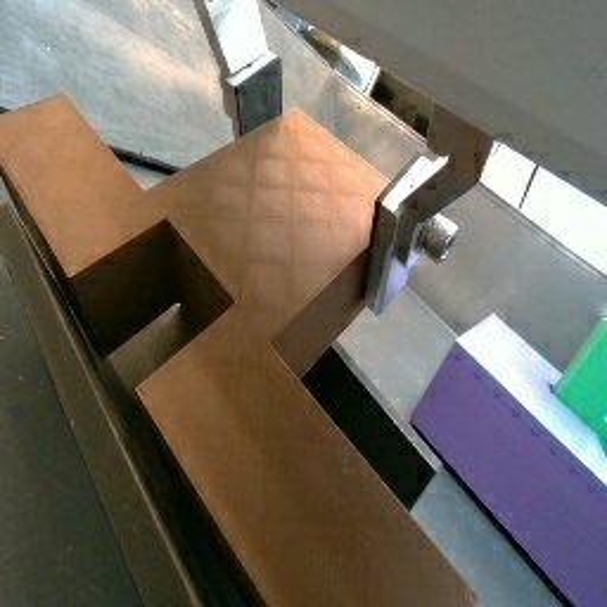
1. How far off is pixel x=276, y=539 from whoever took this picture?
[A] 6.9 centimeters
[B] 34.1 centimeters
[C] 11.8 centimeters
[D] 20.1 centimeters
A
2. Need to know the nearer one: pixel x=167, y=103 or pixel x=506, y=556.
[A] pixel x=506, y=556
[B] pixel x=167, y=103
A
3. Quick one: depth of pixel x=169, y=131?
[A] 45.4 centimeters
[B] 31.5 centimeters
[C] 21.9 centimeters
B
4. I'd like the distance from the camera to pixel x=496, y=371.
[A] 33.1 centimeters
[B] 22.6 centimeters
B
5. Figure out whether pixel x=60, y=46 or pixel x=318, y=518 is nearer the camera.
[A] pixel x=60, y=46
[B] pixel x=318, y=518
B
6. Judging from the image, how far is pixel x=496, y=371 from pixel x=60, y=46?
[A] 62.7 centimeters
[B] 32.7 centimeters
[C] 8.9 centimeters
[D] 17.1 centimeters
B
